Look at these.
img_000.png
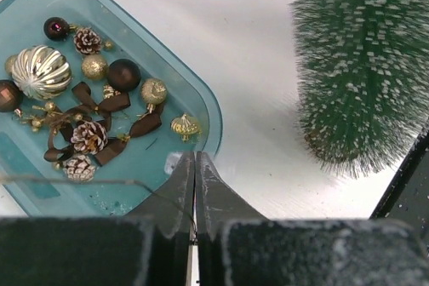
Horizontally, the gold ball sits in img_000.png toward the left.
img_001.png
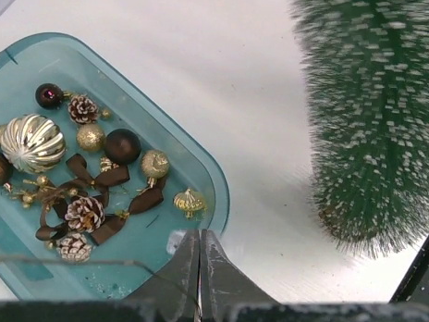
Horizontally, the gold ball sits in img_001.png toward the left.
